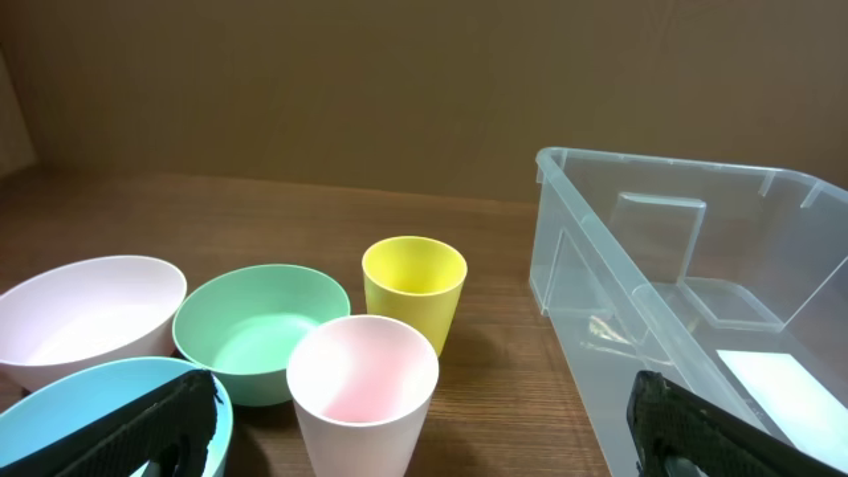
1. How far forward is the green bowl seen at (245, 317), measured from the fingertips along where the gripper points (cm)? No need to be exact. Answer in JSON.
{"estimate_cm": 22}
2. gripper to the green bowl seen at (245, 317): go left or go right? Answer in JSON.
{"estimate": "left"}
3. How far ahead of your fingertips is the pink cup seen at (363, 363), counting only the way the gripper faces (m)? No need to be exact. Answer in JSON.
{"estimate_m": 0.13}
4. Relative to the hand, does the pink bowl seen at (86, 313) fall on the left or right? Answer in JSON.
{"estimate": "left"}
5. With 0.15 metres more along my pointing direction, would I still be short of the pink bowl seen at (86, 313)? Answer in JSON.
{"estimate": true}
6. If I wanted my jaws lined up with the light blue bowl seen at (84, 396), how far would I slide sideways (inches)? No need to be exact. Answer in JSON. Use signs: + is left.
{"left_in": 8}
